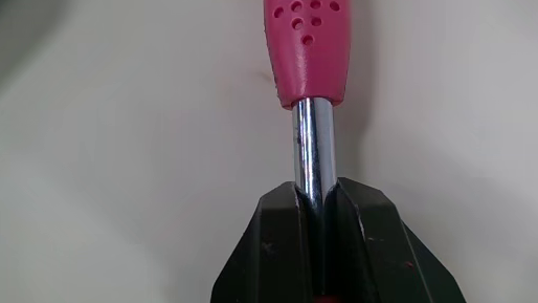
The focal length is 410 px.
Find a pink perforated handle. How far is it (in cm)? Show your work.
Location: (307, 18)
Edge pixels: (264, 8), (347, 6)
Size in the image = sqrt((347 - 264)^2 + (8 - 6)^2) = 83 px
Physical size ≈ 2.0 cm
Depth = focal length * physical size / size in the image = 410 * 2.0 / 83 = 9.9 cm
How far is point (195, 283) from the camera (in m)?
0.100
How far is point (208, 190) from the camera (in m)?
0.103
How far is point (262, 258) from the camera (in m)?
0.066
